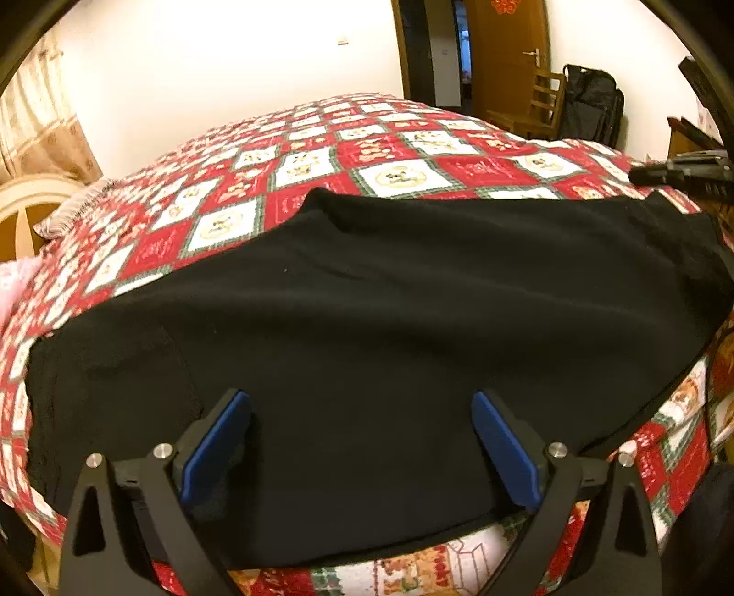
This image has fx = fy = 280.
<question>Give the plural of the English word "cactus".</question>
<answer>Cacti (or cactuses)</answer>
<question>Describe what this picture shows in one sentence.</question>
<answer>A gripper with blue pads is positioned over a black piece of fabric spread on a bed with a red, white and green patterned cover, with a door and a wooden chair in the background.</answer>
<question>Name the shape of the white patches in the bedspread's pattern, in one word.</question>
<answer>Square</answer>
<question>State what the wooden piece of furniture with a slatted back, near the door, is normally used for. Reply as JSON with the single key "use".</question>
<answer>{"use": "sitting"}</answer>
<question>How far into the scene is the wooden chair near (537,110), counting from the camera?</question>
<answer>123.8 centimeters.</answer>
